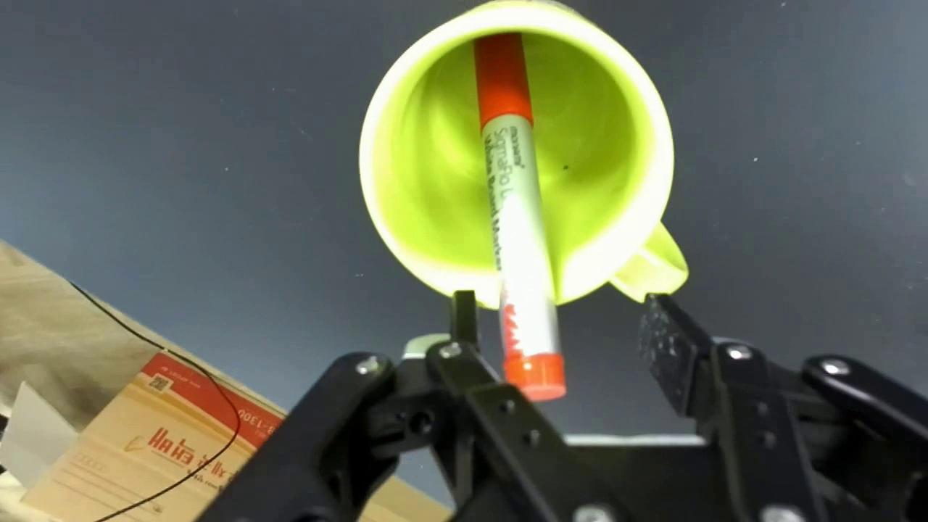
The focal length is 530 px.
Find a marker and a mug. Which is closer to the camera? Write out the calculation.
Marker: pixel (518, 211), depth ≈ 16.1 cm
Mug: pixel (594, 138), depth ≈ 21.9 cm
Compare the depths: 16.1 < 21.9
Answer: marker
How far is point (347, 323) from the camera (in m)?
0.298
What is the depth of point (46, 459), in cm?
115.9
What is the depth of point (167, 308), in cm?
30.5
